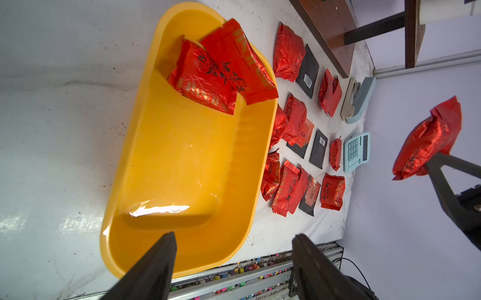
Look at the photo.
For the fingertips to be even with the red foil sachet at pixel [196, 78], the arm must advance 15.0 centimeters.
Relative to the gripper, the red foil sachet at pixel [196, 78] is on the left.
